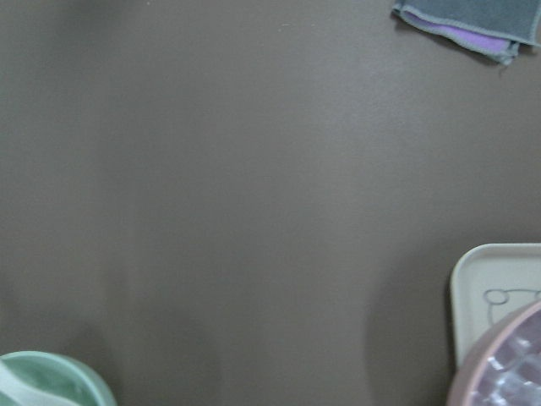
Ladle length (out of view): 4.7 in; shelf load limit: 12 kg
**At what distance from the camera does pixel (133, 331) appear (centimetres)? Use a full sentence.**
Pixel (133, 331) lies at roughly 33.1 cm from the camera.

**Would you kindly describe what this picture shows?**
A mostly empty grey-brown surface is seen from above, with a folded grey and purple cloth at the top right, a green round container holding something white at the bottom left, and a pink round container over a pale tray at the bottom right.

**Give the depth of pixel (78, 214) relative to the camera. [centimetres] Use a full sentence.**
Pixel (78, 214) appears at a camera distance of 35.8 cm.

**Check which of the grey cloth located at (468, 21) and pixel (329, 380) is farther from the camera. Use a full sentence.**
Ranking the grey cloth located at (468, 21) and pixel (329, 380) by depth, the farther comes out as the grey cloth located at (468, 21).

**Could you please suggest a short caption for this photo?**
Tabletop with items around its edges

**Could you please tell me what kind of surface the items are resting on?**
They are resting on a smooth, plain grey-brown surface, which looks like a tabletop.

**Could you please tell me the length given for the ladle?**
The length given for the ladle is 4.7 in.

